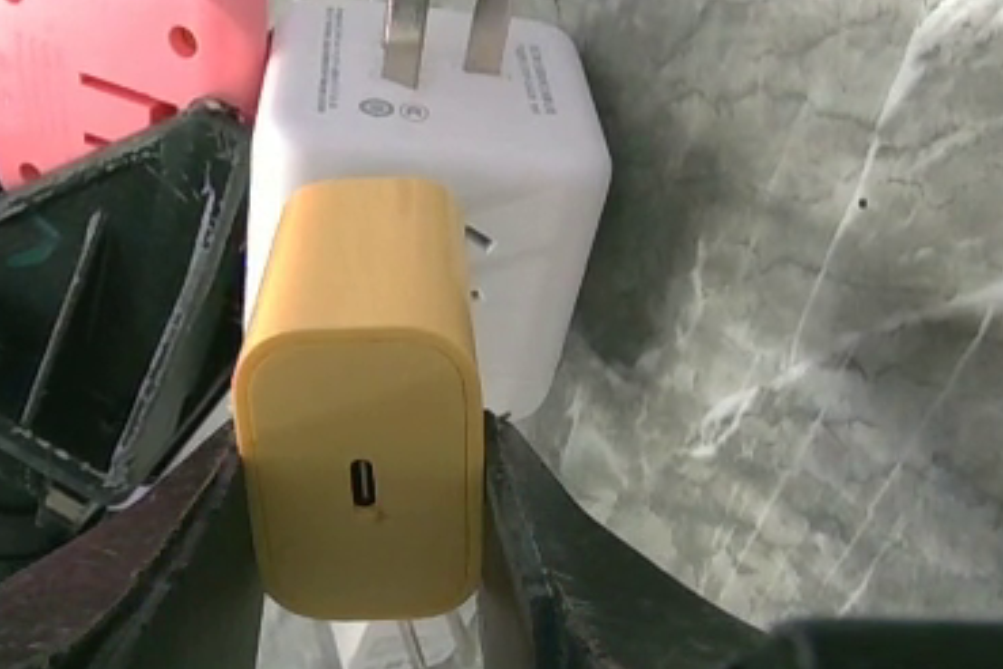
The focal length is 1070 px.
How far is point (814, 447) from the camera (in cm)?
15.6
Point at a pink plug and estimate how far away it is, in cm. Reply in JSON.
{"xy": [112, 17], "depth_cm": 18.6}
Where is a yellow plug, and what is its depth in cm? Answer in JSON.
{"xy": [354, 384], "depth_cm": 11.7}
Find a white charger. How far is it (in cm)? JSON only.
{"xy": [477, 104], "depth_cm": 17.2}
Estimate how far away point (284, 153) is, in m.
0.166
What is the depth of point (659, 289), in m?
0.189
